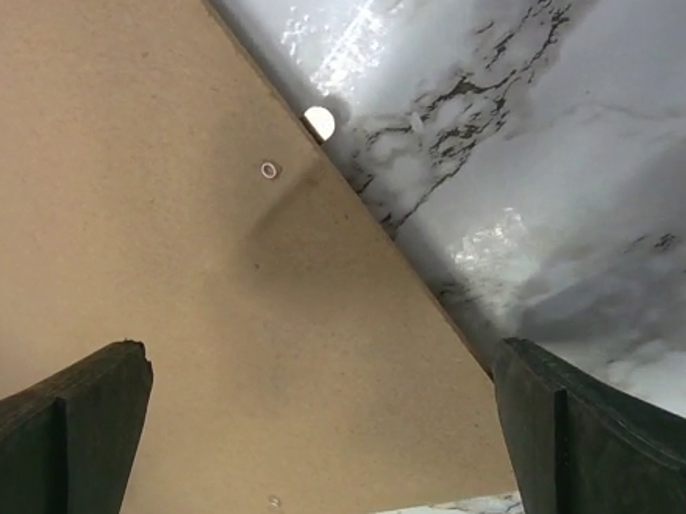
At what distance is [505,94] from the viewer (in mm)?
124

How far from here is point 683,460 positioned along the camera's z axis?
0.074 metres

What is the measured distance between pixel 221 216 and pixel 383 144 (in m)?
0.053

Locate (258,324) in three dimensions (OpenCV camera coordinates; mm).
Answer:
(-25, 20, 184)

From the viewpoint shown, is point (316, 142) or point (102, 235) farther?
point (102, 235)

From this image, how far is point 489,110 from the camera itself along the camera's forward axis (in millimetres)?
127

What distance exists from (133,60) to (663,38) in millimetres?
118

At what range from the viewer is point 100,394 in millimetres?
119

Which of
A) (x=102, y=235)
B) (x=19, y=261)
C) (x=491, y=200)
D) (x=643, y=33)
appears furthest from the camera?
(x=19, y=261)

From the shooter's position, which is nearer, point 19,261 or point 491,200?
point 491,200

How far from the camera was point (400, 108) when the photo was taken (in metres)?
0.134

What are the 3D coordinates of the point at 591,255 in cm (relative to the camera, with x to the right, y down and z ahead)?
(5.5, 0.0, 13.4)

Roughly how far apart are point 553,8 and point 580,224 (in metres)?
0.045

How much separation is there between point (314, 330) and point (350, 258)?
0.095 feet

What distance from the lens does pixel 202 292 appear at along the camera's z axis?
0.614 ft

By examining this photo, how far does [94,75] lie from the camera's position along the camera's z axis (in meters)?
0.160

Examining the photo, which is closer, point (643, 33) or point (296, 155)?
point (643, 33)

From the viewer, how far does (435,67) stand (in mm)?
126

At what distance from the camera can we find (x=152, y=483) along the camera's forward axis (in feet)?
0.882

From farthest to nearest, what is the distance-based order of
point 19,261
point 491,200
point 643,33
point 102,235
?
point 19,261
point 102,235
point 491,200
point 643,33

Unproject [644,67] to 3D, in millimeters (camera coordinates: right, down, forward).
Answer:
(55, -34, 111)

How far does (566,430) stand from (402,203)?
6.5 cm
